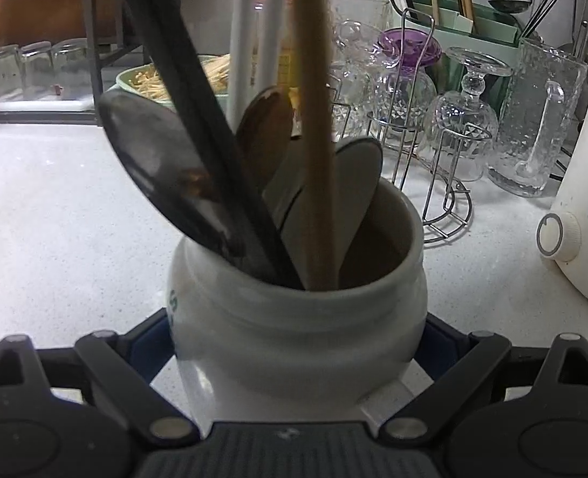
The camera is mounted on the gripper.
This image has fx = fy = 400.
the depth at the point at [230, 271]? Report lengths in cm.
Roughly 8.2 centimetres.

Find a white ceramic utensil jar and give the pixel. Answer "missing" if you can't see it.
[298, 315]

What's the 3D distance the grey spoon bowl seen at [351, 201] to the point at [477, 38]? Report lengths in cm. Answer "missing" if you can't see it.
Roughly 36.9 centimetres.

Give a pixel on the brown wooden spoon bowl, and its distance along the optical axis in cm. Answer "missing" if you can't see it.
[265, 139], 8.3 centimetres

